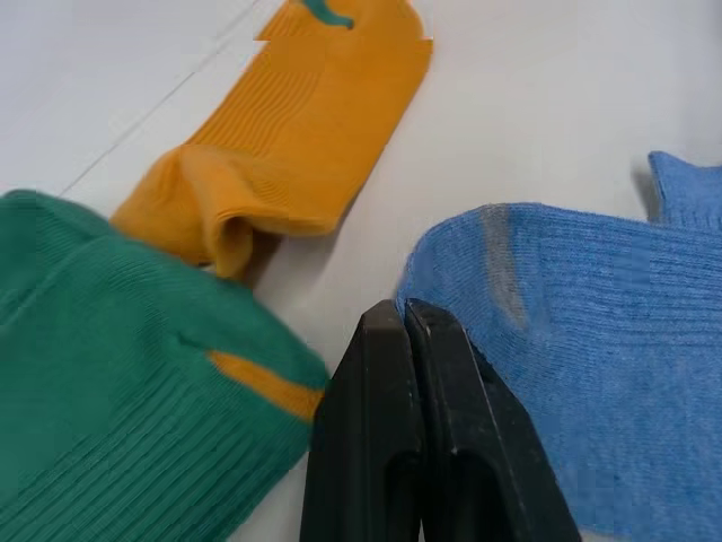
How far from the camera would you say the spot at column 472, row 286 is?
About 0.115 meters
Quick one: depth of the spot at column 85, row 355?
About 0.109 meters
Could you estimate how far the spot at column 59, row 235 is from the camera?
About 0.124 meters
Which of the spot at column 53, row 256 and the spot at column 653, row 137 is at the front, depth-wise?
The spot at column 53, row 256
